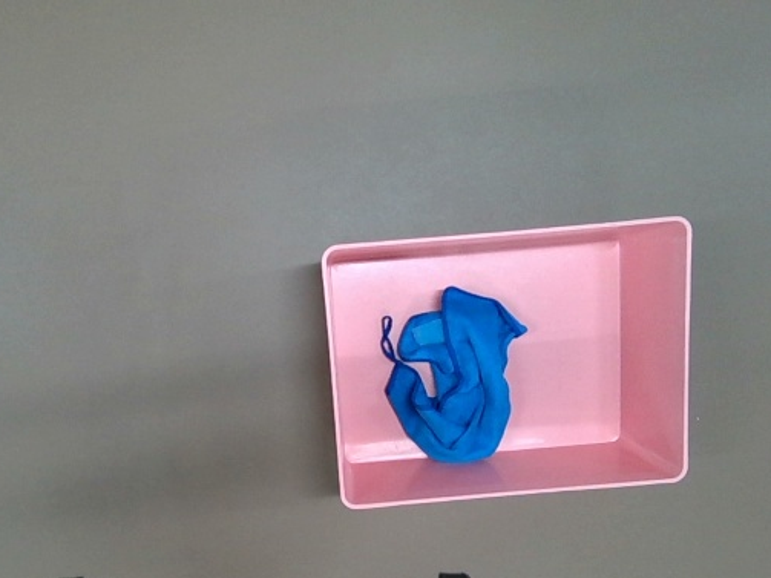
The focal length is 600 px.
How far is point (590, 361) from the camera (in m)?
0.625
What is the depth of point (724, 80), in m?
0.577
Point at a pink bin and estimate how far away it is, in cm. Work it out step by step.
Pixel: (653, 330)
Edges: (331, 378), (689, 348)
Size in pixels = √((689 − 331)² + (378 − 348)²) = 359 px
Actual size ≈ 33.6 cm
Depth = focal length × actual size / size in pixels = 600 × 33.6 / 359 = 56.2 cm
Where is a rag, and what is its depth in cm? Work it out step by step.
Pixel: (454, 377)
Edges: (429, 458), (462, 291)
Size in pixels = √((462 − 429)² + (458 − 291)²) = 170 px
Actual size ≈ 17.7 cm
Depth = focal length × actual size / size in pixels = 600 × 17.7 / 170 = 62.5 cm
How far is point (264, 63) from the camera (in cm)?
58.2
